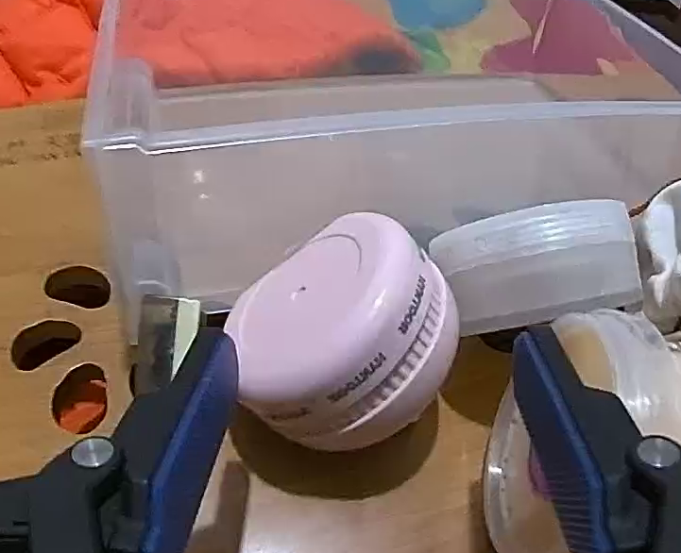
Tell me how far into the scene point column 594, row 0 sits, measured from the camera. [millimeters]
The camera is 275 mm from point column 594, row 0.

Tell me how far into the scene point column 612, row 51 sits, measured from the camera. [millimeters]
The camera is 273 mm from point column 612, row 51.

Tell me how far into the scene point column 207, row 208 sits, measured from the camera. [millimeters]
The camera is 156 mm from point column 207, row 208.

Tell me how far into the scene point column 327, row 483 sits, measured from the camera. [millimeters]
The camera is 158 mm from point column 327, row 483.

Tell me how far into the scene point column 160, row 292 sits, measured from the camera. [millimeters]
The camera is 177 mm from point column 160, row 292.

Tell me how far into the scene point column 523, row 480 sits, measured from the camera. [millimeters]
The camera is 126 mm from point column 523, row 480.

